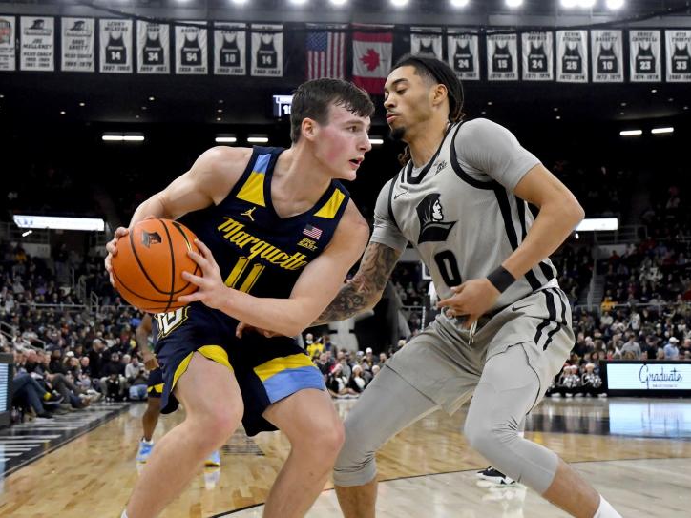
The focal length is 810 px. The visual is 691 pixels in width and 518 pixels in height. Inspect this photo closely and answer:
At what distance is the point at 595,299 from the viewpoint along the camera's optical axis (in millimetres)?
30643

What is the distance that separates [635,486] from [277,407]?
393 centimetres

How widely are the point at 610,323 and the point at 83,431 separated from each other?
19575 mm

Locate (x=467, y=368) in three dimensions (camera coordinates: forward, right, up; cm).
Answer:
(358, 53, -48)

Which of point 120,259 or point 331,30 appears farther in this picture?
point 331,30

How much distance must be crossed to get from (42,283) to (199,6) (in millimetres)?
10820

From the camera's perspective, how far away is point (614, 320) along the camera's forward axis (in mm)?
26841

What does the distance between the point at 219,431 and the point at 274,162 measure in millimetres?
1190

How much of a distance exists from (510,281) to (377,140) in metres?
28.7

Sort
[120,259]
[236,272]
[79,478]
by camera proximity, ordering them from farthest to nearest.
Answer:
[79,478] > [236,272] > [120,259]

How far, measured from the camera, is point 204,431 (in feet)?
9.98

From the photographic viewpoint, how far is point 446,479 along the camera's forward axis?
6696 mm

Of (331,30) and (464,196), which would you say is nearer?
(464,196)

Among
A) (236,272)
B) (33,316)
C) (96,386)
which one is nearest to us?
(236,272)

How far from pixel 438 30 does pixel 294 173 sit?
1975cm

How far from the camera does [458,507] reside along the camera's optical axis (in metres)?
5.38

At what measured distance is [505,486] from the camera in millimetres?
6232

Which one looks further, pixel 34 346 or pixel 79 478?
pixel 34 346

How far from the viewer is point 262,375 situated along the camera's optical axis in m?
3.41

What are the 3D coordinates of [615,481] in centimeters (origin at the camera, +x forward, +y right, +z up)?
(651, 213, -176)

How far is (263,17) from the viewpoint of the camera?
24.5m

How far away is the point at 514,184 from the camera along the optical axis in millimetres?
3247

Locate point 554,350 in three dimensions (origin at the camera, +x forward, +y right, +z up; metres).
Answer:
(3.33, 0.85, -0.37)
